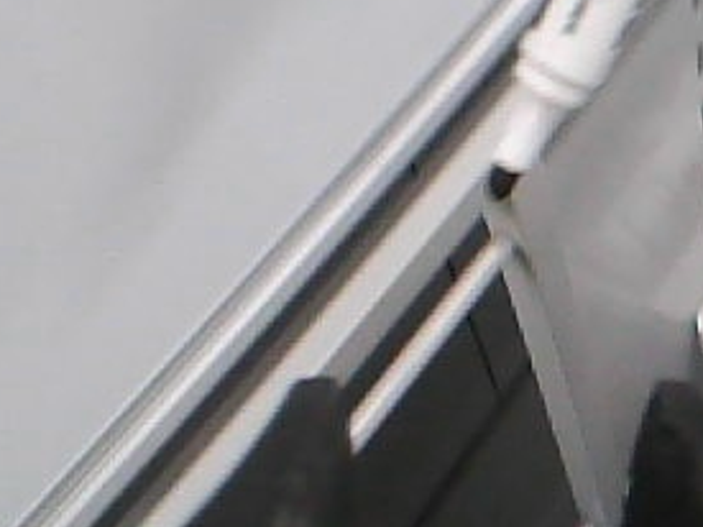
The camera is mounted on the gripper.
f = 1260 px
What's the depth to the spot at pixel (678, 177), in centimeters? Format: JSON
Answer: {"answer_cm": 59}
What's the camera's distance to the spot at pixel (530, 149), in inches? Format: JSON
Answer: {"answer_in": 8}
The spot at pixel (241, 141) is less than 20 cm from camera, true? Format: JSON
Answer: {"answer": false}
